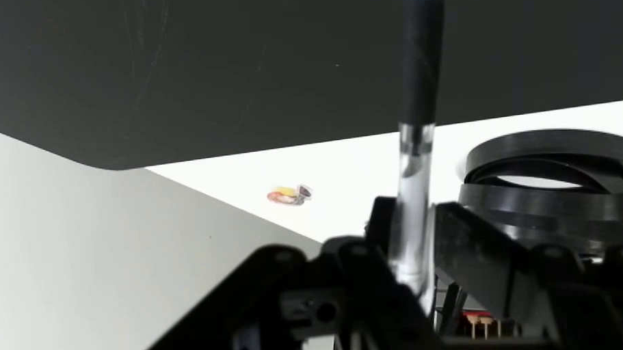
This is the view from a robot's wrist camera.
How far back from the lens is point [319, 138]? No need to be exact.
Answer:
577 mm
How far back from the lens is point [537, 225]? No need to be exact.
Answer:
506 mm
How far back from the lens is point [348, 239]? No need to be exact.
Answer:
135 mm
